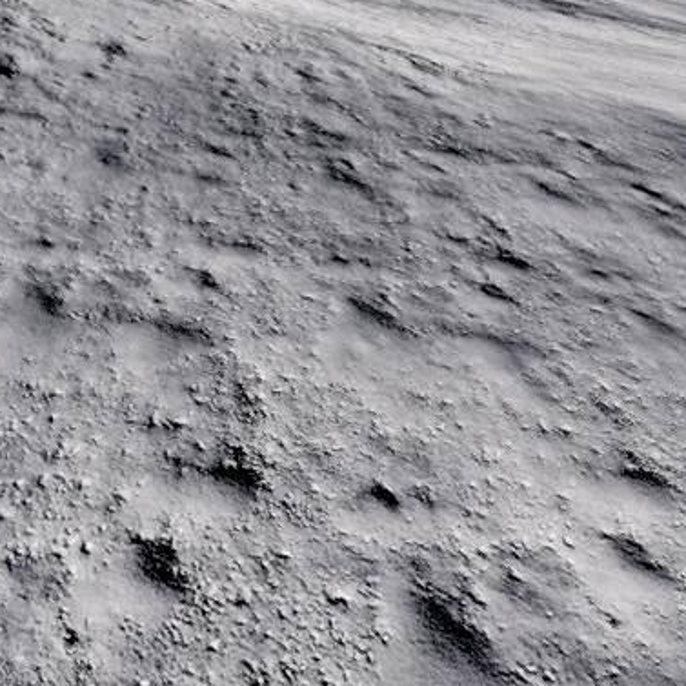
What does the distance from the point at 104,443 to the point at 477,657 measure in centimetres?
369

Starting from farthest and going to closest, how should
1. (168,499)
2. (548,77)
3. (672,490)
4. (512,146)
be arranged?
1. (548,77)
2. (512,146)
3. (672,490)
4. (168,499)

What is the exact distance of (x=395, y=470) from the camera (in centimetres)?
567

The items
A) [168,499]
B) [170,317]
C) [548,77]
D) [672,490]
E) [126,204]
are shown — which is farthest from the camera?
[548,77]

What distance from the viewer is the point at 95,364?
245 inches

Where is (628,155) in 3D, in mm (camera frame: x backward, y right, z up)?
(-13422, 6483, 4270)

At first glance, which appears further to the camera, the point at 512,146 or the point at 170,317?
the point at 512,146

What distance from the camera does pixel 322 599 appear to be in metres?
4.54

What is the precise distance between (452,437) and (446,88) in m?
12.7

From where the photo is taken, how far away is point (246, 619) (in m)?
4.34

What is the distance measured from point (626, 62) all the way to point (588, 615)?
91.1 ft

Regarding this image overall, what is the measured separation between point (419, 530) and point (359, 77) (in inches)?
535

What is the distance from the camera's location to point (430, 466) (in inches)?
227

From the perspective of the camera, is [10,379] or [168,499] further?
[10,379]

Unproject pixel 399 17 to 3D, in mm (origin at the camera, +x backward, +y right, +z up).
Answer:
(-31181, 2969, 17462)

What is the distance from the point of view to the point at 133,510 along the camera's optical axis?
4.94 meters

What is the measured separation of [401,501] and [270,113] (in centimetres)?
983

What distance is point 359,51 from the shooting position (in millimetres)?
18092

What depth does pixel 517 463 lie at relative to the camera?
5964 mm

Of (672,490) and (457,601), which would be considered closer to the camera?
(457,601)

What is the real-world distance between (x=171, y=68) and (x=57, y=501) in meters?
12.2

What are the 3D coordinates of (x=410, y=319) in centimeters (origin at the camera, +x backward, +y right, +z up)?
(-765, 87, 31)

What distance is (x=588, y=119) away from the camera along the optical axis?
15.3 m
